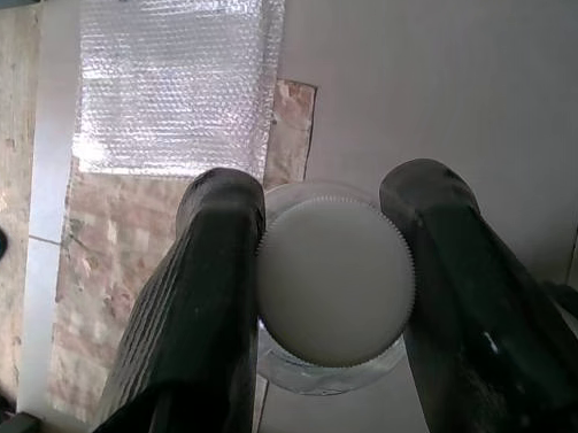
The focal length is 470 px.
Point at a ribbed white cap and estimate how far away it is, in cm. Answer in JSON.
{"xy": [334, 281], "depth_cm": 7.5}
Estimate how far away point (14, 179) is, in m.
0.89
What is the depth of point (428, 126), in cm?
61.9
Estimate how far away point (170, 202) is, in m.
0.74
